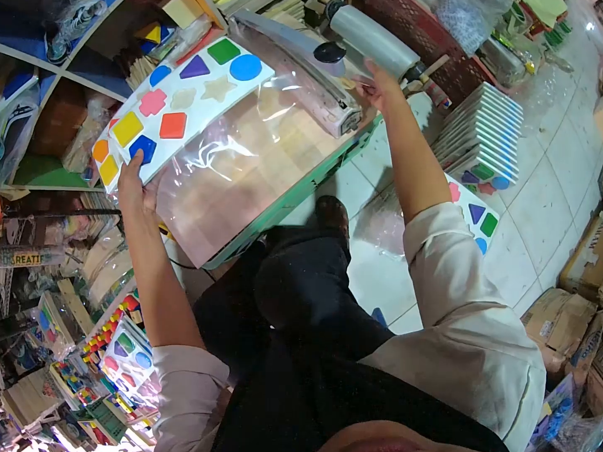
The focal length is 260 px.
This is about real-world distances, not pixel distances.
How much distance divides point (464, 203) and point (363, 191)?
1.172ft

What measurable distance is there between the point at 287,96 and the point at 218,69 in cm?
19.4

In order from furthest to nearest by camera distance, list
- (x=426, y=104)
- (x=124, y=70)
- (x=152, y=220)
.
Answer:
(x=426, y=104) → (x=124, y=70) → (x=152, y=220)

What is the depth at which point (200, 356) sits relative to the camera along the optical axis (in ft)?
1.01

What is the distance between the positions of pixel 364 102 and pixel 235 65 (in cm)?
29.2

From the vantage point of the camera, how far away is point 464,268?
0.23m

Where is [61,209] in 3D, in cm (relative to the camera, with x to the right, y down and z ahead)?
(-92.7, -6.2, 66.4)

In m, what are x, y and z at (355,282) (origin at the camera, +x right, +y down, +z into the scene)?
(0.193, 0.200, 0.885)

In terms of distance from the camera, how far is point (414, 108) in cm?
79.0

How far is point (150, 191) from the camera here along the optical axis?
14.32 inches

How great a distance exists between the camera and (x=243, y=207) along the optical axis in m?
0.58

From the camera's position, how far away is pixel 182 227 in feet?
1.92

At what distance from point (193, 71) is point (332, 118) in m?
0.29

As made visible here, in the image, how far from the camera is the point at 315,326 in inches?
14.13

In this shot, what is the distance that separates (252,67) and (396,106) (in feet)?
0.85

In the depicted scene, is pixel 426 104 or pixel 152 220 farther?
pixel 426 104

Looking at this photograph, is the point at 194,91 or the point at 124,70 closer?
the point at 194,91

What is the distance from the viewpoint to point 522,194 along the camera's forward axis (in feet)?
2.50

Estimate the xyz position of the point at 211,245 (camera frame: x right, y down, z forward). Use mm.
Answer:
(-218, 48, 593)

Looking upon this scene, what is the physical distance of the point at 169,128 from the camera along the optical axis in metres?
0.36

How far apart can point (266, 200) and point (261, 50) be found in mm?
352

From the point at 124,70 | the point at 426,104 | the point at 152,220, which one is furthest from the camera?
the point at 426,104
